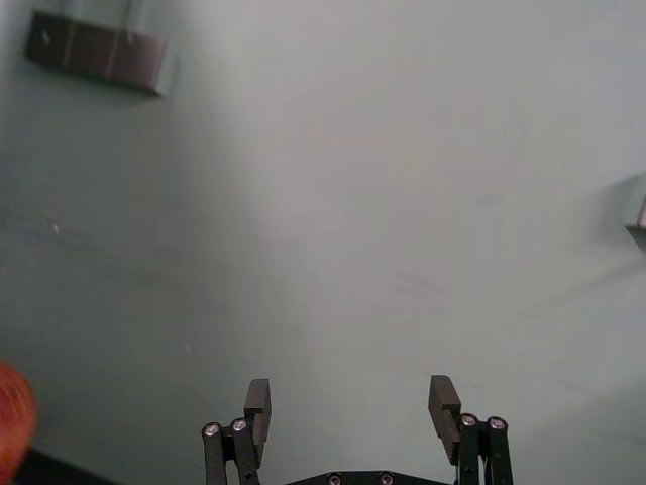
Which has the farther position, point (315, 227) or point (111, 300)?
point (111, 300)

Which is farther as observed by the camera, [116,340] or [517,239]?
[116,340]

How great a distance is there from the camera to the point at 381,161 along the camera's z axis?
0.700 m

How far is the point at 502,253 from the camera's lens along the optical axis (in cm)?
68.2

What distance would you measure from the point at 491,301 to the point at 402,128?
1.108ft

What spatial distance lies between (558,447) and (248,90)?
837 mm

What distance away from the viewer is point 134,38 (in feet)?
2.381

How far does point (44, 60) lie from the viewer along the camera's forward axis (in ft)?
2.478

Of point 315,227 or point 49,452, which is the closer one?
point 315,227

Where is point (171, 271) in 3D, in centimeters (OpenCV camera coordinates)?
(-28.9, 5.3, 75.9)

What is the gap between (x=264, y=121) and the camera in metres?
0.725

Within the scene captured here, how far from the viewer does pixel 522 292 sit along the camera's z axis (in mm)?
681

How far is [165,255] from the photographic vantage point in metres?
0.759

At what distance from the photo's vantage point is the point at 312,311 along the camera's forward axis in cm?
72.6

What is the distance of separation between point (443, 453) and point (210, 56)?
0.840m

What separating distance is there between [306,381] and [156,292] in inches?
13.08

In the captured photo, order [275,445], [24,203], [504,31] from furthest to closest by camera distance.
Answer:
[24,203]
[275,445]
[504,31]

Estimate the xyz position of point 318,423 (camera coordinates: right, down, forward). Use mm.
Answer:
(-7, 333, 731)

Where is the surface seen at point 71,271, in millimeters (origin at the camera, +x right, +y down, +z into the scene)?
(-502, 56, 788)

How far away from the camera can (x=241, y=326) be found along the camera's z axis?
744 mm

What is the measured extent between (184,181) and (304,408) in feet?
1.577

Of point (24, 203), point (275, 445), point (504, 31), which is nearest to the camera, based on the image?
point (504, 31)

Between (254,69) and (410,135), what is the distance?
1.010 feet
